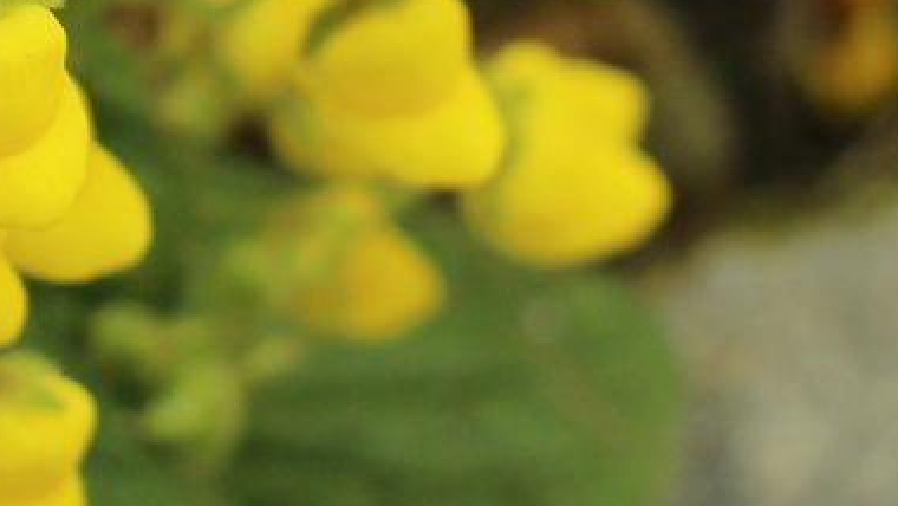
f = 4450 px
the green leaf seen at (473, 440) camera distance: 534 millimeters
